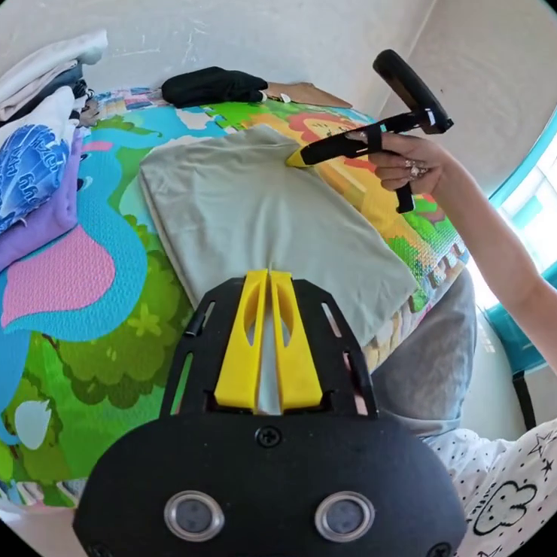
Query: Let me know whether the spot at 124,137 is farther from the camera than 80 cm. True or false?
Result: false
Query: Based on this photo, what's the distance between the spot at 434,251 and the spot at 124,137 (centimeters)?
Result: approx. 74.8 cm
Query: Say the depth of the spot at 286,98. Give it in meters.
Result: approx. 0.690 m
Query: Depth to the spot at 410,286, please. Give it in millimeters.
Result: approx. 275 mm
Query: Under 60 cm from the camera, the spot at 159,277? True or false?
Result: true
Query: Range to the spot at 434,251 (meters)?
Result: approx. 0.368 m
